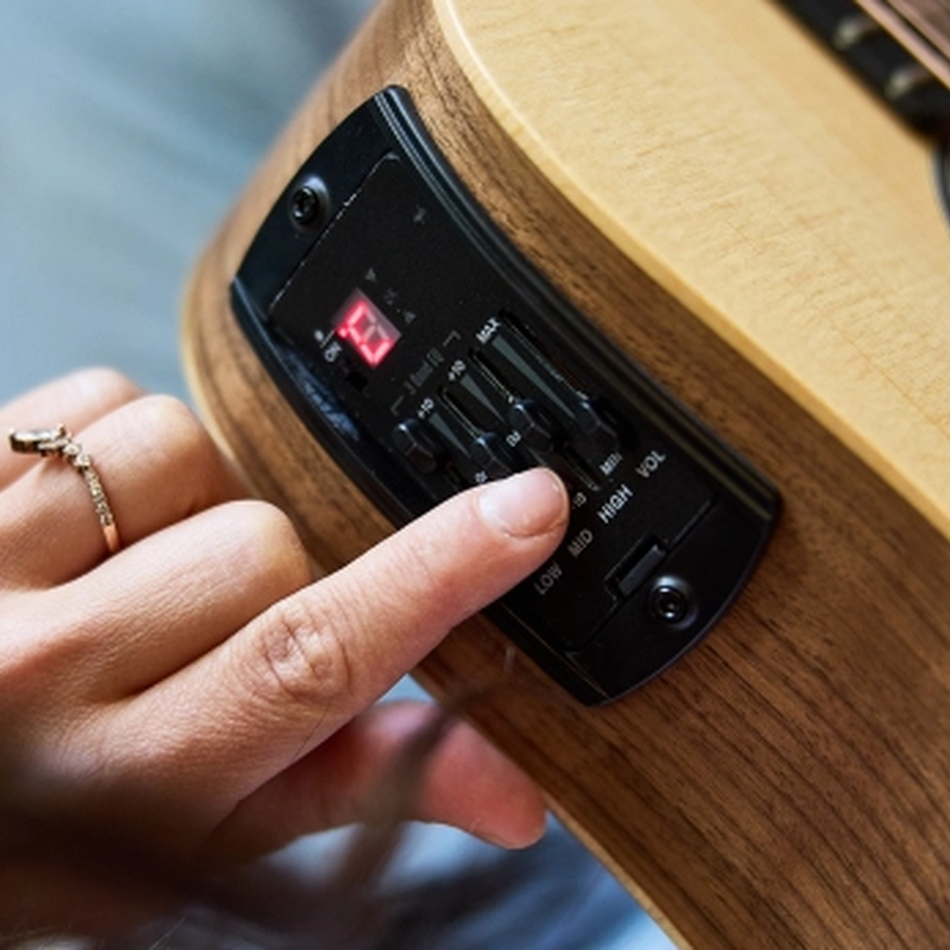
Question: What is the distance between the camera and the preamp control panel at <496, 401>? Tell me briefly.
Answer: Measured from the camera, the preamp control panel at <496, 401> is 11.3 in away.

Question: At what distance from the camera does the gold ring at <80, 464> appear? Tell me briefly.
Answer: The distance between the lens and the gold ring at <80, 464> is 12.3 in.

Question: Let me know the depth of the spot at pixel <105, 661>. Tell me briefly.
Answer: The camera sees the spot at pixel <105, 661> at a depth of 11.7 in.

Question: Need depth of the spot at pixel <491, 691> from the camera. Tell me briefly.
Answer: Measured from the camera, the spot at pixel <491, 691> is 12.3 in away.

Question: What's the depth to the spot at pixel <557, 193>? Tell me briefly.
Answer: The distance from the camera to the spot at pixel <557, 193> is 10.8 in.

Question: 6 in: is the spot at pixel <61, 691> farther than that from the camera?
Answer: Yes.

